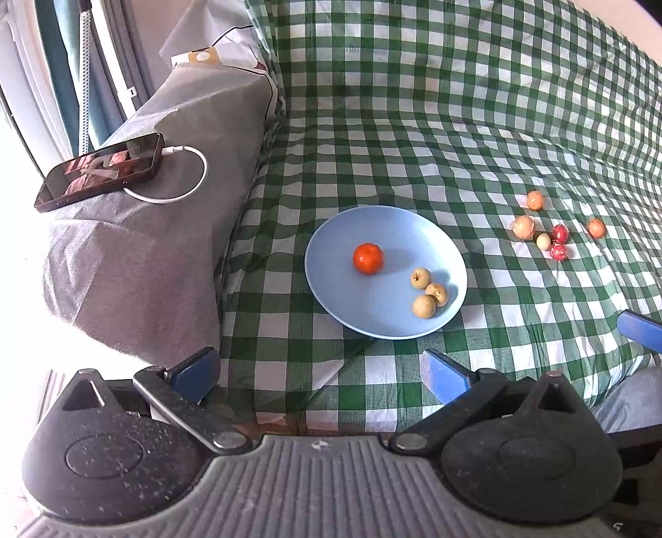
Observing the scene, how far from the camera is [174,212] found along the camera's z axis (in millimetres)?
265

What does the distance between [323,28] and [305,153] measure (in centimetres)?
30.2

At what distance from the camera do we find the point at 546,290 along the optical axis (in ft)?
1.173

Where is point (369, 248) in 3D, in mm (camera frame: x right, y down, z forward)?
(56, -32, 362)

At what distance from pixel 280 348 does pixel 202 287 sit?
0.105m

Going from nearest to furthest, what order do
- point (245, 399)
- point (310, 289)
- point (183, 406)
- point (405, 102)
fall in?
point (183, 406)
point (245, 399)
point (310, 289)
point (405, 102)

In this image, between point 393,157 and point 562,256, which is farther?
point 393,157

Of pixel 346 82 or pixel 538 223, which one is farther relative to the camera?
pixel 346 82

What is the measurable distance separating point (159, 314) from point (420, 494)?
0.804 feet

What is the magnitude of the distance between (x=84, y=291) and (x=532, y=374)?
0.466 meters

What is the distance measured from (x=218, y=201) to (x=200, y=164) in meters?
0.048

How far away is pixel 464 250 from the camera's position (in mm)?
403

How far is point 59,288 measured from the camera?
0.591 feet

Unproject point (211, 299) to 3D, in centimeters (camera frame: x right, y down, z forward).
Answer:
(-11.0, 2.4, 29.2)

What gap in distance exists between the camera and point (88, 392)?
0.241 ft

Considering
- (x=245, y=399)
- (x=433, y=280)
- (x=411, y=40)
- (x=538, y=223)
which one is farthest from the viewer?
(x=411, y=40)

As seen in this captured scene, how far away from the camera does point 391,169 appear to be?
1.660ft

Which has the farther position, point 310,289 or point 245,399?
point 310,289

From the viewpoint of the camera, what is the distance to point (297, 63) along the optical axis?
551 mm

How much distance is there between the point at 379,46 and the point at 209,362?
67.8 cm

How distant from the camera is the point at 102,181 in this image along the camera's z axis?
235 millimetres

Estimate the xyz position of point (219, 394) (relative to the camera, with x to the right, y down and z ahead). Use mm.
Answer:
(-107, 125, 293)

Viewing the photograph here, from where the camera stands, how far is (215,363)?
0.130 meters
